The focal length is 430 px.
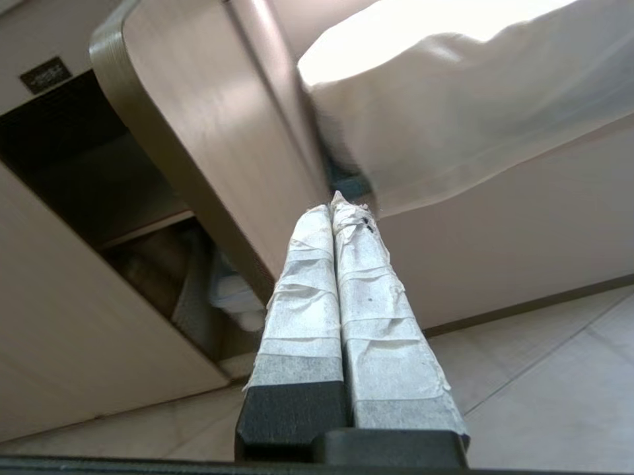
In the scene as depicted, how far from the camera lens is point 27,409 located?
1107mm

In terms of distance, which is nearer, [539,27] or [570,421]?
[539,27]

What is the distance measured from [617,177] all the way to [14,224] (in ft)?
3.299

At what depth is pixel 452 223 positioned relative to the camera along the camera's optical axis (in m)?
0.768

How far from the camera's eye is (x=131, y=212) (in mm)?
924

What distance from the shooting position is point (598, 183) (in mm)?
729

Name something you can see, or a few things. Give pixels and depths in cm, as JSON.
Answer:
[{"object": "white cloth", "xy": [467, 112], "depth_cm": 68.7}]

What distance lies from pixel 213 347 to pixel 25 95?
2.297ft

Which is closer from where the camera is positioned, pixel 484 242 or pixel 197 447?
pixel 484 242

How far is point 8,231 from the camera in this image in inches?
27.22

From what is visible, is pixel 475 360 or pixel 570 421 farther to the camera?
pixel 475 360

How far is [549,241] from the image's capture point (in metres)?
0.813

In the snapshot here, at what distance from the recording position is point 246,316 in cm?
99.3

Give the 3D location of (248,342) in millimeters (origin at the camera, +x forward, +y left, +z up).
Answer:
(1067, 173, -266)

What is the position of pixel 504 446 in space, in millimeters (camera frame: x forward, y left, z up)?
(804, -349, -390)

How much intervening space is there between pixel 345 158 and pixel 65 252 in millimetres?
521

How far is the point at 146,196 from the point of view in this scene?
3.111 ft

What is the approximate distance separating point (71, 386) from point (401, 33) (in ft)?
3.574
